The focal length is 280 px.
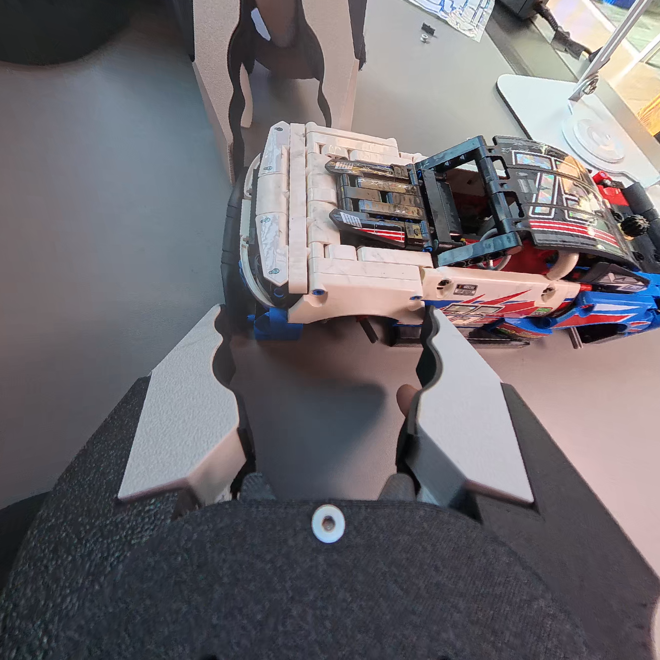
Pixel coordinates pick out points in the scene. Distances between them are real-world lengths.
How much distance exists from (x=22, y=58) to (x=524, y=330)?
1.192ft

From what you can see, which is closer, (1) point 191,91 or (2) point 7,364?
(2) point 7,364

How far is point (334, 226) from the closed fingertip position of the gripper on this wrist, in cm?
4.1

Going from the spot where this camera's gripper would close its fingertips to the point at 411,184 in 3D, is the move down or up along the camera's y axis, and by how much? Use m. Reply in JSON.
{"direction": "up", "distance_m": 0.063}

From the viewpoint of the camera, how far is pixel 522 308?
155 mm

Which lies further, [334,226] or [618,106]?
[618,106]

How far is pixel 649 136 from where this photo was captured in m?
0.357

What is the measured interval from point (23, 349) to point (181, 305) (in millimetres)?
68

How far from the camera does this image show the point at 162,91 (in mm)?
201

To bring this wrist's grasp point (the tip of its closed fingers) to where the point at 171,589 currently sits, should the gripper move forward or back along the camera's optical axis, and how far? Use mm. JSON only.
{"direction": "back", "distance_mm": 111}

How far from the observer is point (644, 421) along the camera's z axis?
0.191m

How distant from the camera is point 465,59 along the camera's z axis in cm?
32.1

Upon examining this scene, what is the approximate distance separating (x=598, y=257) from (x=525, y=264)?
3.7 centimetres

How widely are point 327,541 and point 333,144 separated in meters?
0.172

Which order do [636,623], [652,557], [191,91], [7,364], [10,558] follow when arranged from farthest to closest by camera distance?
1. [191,91]
2. [652,557]
3. [7,364]
4. [10,558]
5. [636,623]

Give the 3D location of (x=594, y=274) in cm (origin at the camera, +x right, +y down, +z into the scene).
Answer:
(13.7, -2.9, 14.4)

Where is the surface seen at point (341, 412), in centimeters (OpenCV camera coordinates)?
(0.6, 4.4, 14.9)

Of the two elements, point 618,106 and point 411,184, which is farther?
point 618,106

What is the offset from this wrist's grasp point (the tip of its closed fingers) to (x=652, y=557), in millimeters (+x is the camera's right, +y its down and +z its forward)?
(183, 144, 5)

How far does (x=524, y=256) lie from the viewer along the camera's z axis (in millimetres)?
142

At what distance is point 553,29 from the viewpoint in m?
0.405

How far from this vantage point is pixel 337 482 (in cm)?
13.6

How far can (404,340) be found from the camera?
16.4cm

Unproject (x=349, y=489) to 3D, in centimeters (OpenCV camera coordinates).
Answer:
(1.0, 7.8, 13.6)

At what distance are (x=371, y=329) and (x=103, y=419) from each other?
13.5cm

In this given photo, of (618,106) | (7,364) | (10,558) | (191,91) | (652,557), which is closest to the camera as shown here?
(10,558)

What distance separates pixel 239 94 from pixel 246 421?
19.2 centimetres
